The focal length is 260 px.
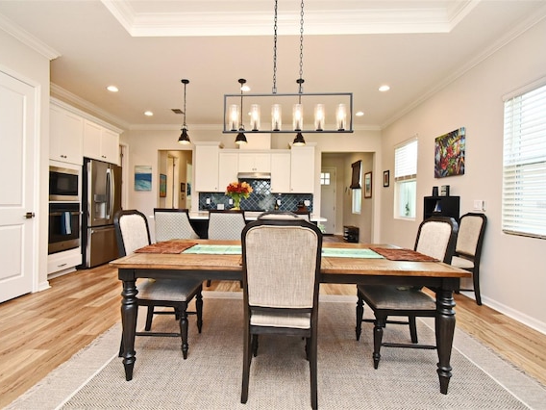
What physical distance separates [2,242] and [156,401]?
245 cm

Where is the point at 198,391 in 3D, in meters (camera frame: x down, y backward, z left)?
(1.05, -1.48, 0.42)

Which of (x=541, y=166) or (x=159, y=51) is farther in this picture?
(x=159, y=51)

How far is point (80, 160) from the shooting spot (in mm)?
3796

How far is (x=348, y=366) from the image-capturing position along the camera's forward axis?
1.76m

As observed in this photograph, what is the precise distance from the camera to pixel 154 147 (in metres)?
5.98

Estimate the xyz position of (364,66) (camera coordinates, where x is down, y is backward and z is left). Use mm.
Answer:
(-1738, -3375, -1147)

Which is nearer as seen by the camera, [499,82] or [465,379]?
[465,379]

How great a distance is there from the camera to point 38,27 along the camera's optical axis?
102 inches

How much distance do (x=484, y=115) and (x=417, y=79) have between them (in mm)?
1099

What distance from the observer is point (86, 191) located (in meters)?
3.89

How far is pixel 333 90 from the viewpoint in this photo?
4.13 m

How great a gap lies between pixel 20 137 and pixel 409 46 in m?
4.25

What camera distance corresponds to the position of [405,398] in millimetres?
1480

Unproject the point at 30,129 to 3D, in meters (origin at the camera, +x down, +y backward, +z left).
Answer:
(-0.82, -2.77, 2.64)

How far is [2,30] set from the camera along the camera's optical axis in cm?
250

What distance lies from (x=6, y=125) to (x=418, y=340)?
426 centimetres

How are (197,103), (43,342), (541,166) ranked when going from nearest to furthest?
(43,342), (541,166), (197,103)

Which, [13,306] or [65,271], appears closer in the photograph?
[13,306]

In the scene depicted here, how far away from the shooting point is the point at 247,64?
331 cm

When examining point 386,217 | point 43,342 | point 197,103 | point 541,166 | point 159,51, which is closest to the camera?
point 43,342

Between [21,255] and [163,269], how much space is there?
2396 mm

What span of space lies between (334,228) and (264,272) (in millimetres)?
7880
